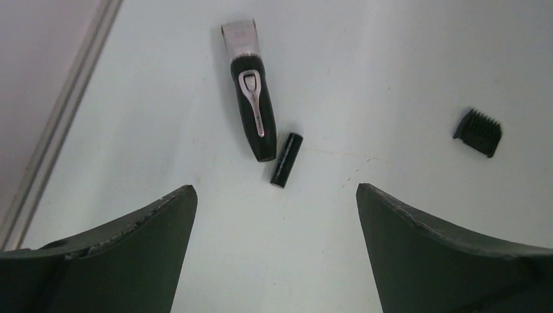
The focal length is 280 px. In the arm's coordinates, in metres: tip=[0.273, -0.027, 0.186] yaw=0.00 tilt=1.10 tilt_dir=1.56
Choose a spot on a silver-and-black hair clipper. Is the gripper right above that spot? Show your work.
Silver-and-black hair clipper: pixel (239, 32)
Where the gripper would land: (274, 209)
Offset right in the image ≈ -0.043 m
Offset up in the image ≈ 0.214 m
Image right, in the arm's axes = (cos(yaw), sin(yaw)) = (cos(0.00), sin(0.00)) = (1.000, 0.000)
Image up, in the arm's axes = (-sin(yaw), cos(yaw)) = (0.000, 1.000)
Move = offset right * image right + offset up * image up = -0.043 * (1.000, 0.000) + 0.214 * (0.000, 1.000) = (-0.043, 0.214) m
Goal = tip + move = (0.273, -0.027) + (-0.043, 0.214) = (0.230, 0.187) m
Distance to move = sqrt((-0.043)^2 + 0.214^2) = 0.218 m
Lined up (within 0.02 m)? 0.218 >= 0.02, so no
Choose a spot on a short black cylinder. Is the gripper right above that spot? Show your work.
Short black cylinder: pixel (291, 148)
Where the gripper would land: (274, 209)
Offset right in the image ≈ 0.020 m
Offset up in the image ≈ 0.070 m
Image right, in the arm's axes = (cos(yaw), sin(yaw)) = (cos(0.00), sin(0.00)) = (1.000, 0.000)
Image up, in the arm's axes = (-sin(yaw), cos(yaw)) = (0.000, 1.000)
Move = offset right * image right + offset up * image up = 0.020 * (1.000, 0.000) + 0.070 * (0.000, 1.000) = (0.020, 0.070) m
Goal = tip + move = (0.273, -0.027) + (0.020, 0.070) = (0.293, 0.043) m
Distance to move = sqrt(0.020^2 + 0.070^2) = 0.073 m
Lined up (within 0.02 m)? 0.073 >= 0.02, so no
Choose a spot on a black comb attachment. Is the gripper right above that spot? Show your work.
Black comb attachment: pixel (478, 128)
Where the gripper would land: (274, 209)
Offset right in the image ≈ 0.254 m
Offset up in the image ≈ 0.097 m
Image right, in the arm's axes = (cos(yaw), sin(yaw)) = (cos(0.00), sin(0.00)) = (1.000, 0.000)
Image up, in the arm's axes = (-sin(yaw), cos(yaw)) = (0.000, 1.000)
Move = offset right * image right + offset up * image up = 0.254 * (1.000, 0.000) + 0.097 * (0.000, 1.000) = (0.254, 0.097) m
Goal = tip + move = (0.273, -0.027) + (0.254, 0.097) = (0.527, 0.070) m
Distance to move = sqrt(0.254^2 + 0.097^2) = 0.272 m
Lined up (within 0.02 m)? 0.272 >= 0.02, so no
